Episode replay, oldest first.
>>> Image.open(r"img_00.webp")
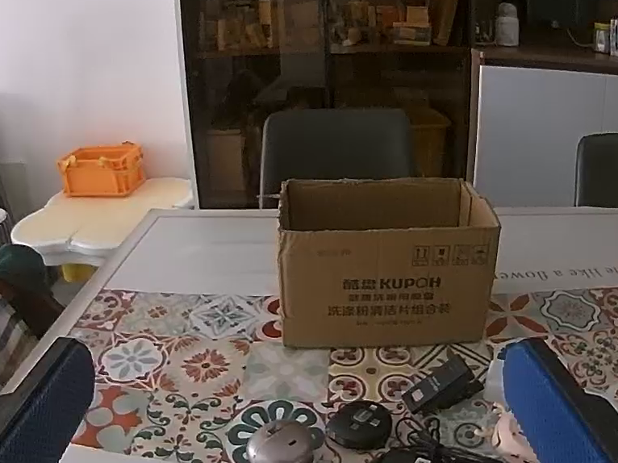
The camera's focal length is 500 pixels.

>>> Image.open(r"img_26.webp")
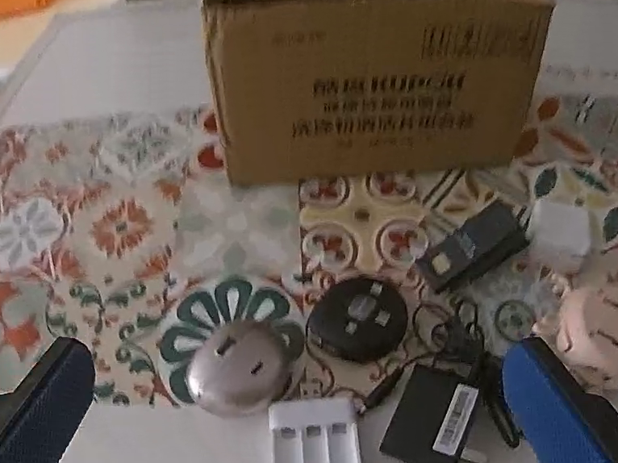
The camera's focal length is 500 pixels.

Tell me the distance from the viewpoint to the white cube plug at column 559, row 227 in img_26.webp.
approximately 0.306 m
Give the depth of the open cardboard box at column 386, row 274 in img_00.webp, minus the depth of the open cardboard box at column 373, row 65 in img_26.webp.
0.194 m
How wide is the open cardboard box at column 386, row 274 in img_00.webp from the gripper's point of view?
approximately 0.229 m
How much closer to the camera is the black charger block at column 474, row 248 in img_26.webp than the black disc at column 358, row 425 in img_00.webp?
0.117 m
